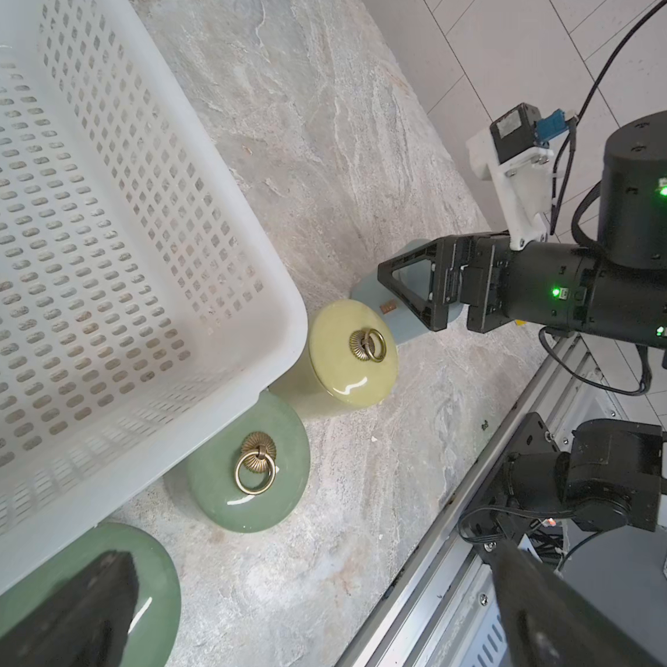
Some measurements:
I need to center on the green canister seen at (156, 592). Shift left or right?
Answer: left
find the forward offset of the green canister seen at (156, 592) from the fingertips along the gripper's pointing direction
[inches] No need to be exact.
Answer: 2
